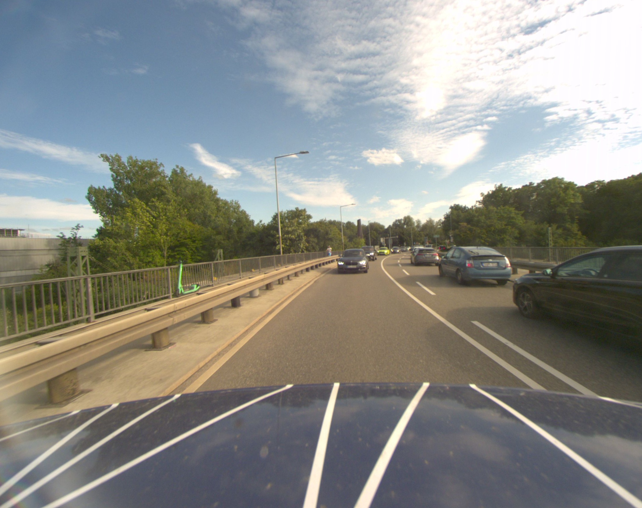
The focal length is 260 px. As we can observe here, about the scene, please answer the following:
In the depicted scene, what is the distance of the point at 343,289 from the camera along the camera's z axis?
412 inches

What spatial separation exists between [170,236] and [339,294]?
44795 millimetres

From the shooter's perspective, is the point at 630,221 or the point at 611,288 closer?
the point at 611,288

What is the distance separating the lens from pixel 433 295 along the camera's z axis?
8676 mm

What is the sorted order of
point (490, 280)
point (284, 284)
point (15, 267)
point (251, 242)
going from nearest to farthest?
1. point (490, 280)
2. point (284, 284)
3. point (251, 242)
4. point (15, 267)

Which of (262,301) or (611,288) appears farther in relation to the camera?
(262,301)

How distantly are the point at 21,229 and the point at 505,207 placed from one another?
5057 inches

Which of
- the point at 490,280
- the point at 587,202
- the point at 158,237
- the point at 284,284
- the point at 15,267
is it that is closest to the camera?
the point at 490,280

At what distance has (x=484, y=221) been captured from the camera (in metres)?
54.3

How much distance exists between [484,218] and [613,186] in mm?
32135

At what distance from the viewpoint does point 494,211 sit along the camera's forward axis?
182ft

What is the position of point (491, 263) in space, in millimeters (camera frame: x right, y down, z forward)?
(6052, 324, 9011)

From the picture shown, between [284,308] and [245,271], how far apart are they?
701cm

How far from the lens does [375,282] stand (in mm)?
11981

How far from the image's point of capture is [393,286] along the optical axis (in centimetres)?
1073

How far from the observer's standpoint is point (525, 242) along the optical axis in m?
53.0

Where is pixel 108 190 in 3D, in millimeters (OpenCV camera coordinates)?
(-47371, -14201, 62088)

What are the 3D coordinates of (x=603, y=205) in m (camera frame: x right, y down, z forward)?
(67.37, -11.45, 58.86)

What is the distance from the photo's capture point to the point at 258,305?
7.51 metres

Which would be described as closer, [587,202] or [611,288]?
[611,288]

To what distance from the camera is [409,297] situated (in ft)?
27.6

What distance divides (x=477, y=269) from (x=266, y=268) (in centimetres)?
1162

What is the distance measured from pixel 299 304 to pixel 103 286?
4637mm
